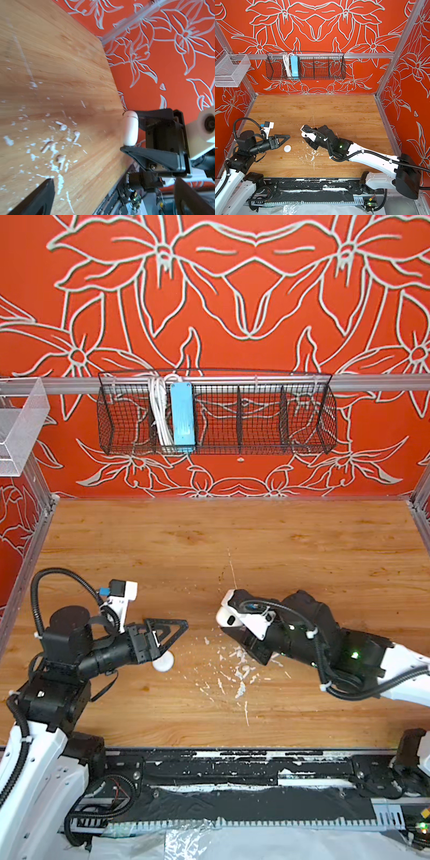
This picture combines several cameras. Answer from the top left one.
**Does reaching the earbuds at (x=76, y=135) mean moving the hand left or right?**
Left.

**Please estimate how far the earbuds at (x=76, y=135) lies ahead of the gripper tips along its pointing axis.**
About 25.4 cm.

